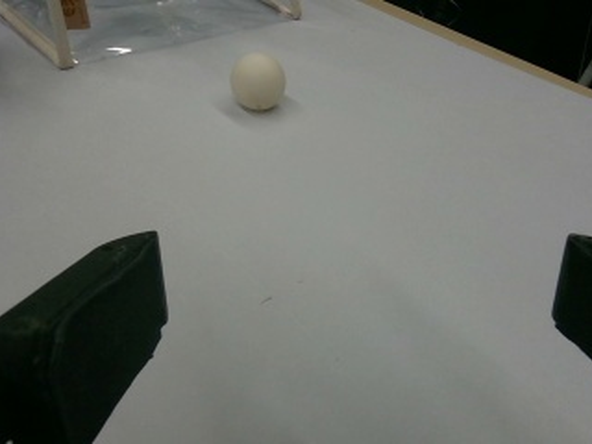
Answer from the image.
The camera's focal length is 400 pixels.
Measured across, the white ball located at (258,74) comes to 1.4 in.
